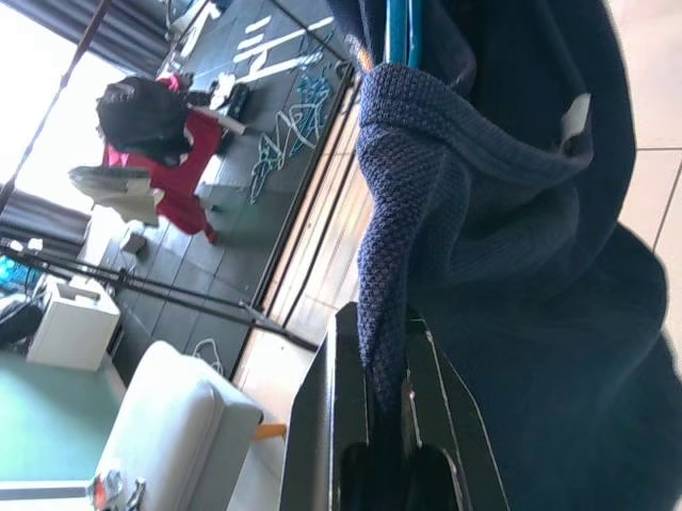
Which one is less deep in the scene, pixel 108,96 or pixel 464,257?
pixel 464,257
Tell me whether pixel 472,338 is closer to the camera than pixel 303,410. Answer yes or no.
no
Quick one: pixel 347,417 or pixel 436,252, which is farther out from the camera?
pixel 436,252
